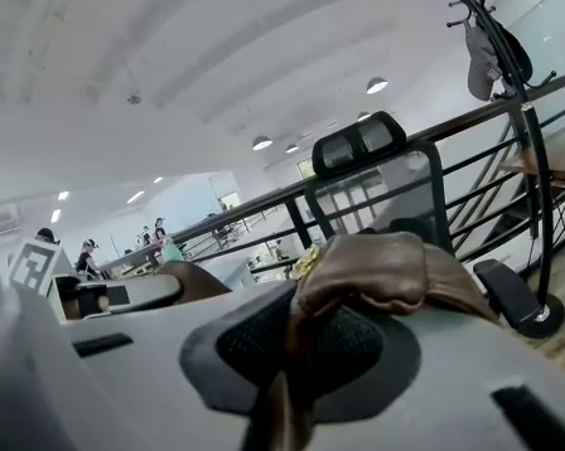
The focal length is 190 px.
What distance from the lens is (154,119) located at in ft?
10.07

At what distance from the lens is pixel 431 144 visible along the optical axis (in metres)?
0.47

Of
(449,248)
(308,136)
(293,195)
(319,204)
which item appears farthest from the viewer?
(308,136)

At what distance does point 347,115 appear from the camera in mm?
4846

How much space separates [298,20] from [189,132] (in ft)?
10.99

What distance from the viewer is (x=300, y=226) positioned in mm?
1018

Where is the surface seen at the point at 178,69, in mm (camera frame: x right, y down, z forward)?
(-1829, -2472, 2329)

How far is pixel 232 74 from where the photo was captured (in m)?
2.94

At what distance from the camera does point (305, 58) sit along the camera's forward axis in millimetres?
2870

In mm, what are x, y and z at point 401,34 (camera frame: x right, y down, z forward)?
(2324, -3696, 2133)

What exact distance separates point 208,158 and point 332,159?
17.164 feet

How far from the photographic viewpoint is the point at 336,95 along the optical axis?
13.160 ft

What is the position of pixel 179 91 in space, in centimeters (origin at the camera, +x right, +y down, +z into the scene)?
(-203.2, -242.6, 284.1)

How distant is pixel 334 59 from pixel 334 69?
0.28 meters

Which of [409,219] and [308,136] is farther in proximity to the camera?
[308,136]

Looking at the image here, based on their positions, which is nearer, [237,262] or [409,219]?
[409,219]

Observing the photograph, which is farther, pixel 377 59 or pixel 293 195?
pixel 377 59

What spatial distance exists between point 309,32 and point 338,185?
3574 mm

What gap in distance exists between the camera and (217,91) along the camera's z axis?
324.6 centimetres

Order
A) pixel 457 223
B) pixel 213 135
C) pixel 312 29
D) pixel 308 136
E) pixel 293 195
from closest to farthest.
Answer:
pixel 293 195 < pixel 457 223 < pixel 312 29 < pixel 213 135 < pixel 308 136

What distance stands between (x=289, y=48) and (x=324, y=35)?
0.72 m

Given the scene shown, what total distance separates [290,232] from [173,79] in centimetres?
349.8

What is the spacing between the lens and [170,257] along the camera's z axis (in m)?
0.73
